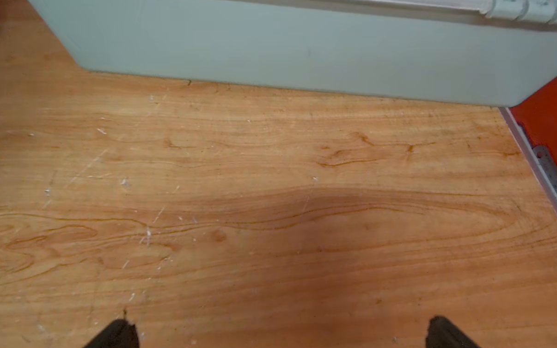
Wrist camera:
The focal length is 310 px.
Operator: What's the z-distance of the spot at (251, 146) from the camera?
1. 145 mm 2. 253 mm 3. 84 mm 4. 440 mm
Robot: 2
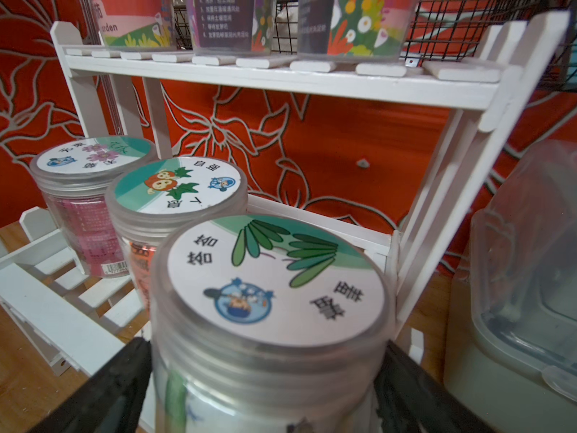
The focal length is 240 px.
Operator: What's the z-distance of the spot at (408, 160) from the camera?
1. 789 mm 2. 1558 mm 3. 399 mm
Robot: 3
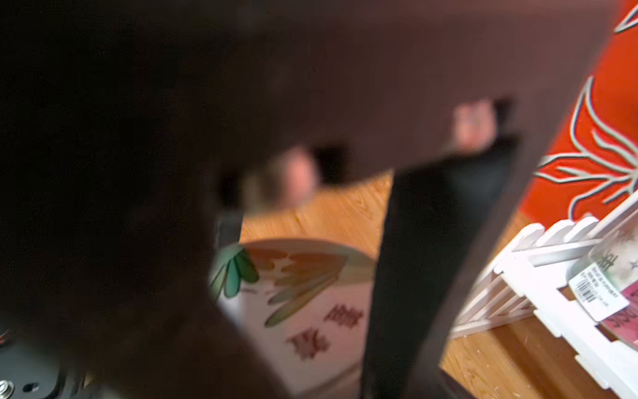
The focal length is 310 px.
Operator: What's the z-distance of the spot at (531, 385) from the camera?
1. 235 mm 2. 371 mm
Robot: 2
